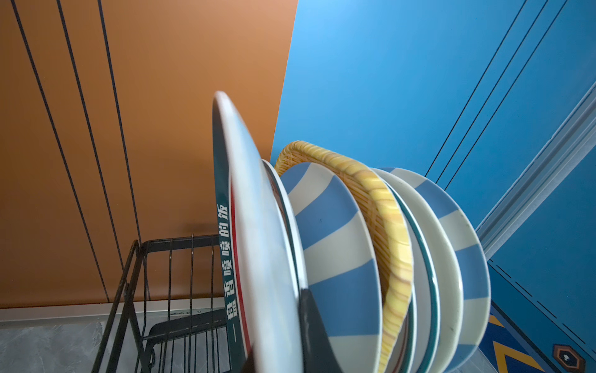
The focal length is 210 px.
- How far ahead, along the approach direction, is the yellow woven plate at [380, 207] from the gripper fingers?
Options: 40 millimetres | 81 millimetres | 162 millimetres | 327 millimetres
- 40 millimetres
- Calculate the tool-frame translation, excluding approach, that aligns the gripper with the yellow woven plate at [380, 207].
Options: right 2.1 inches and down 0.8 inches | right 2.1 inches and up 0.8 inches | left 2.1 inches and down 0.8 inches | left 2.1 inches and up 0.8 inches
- right 2.1 inches and up 0.8 inches
